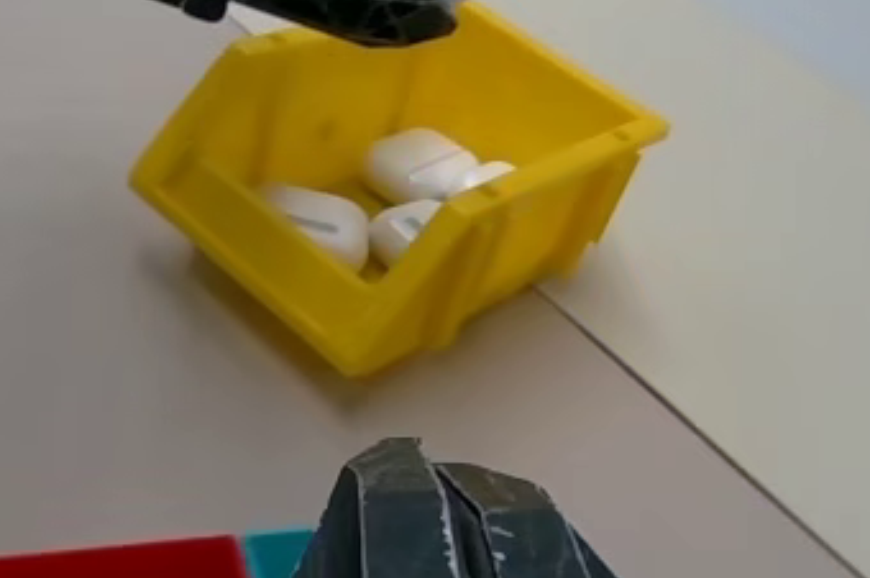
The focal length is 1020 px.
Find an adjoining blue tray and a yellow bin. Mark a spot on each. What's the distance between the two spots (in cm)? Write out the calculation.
Adjoining blue tray: at (262, 556), depth ~ 27.4 cm
Yellow bin: at (292, 106), depth ~ 39.9 cm
Gap in the image plane ~ 16.2 cm
Depth gap = 39.9 - 27.4 = 12.5 cm
Distance = sqrt(gap in the image plane**2 + depth gap**2) = sqrt(16.2**2 + 12.5**2) = 20.5 cm
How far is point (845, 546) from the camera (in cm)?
36.1
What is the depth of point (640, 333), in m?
0.425
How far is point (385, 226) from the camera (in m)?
0.394
